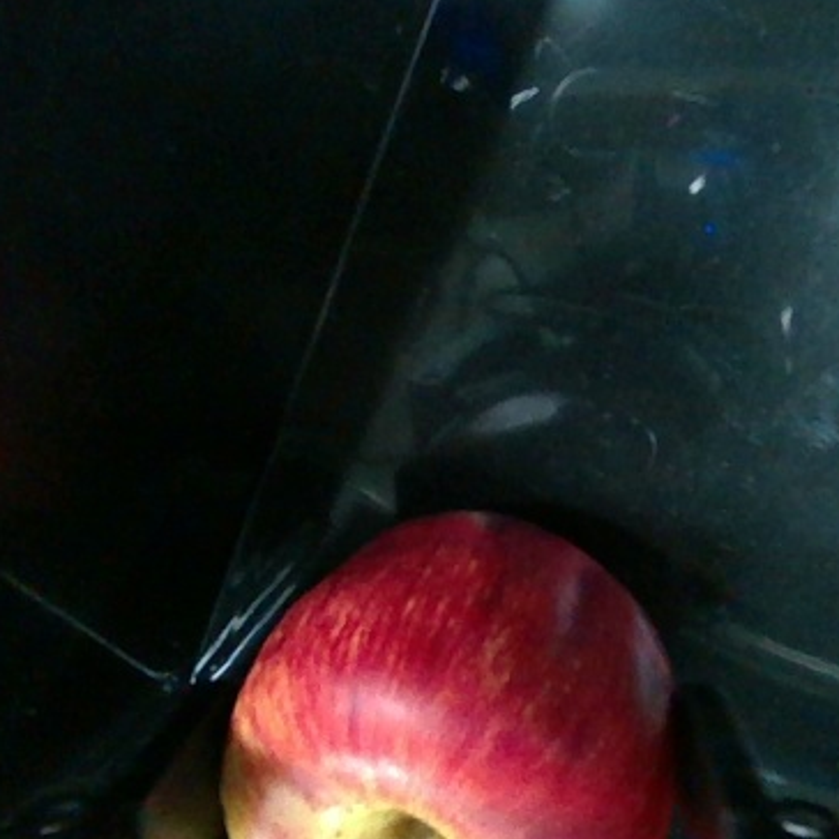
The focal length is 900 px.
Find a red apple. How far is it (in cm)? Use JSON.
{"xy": [462, 701], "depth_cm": 12.2}
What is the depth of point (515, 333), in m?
0.163
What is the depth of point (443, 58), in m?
0.152
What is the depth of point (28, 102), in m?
0.083
